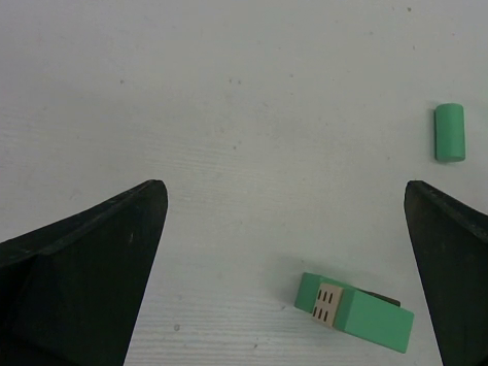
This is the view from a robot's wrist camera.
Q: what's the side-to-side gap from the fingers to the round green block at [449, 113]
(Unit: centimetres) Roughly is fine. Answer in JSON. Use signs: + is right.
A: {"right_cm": 17}
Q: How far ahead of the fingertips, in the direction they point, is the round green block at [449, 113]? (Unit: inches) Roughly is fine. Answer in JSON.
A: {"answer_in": 9}
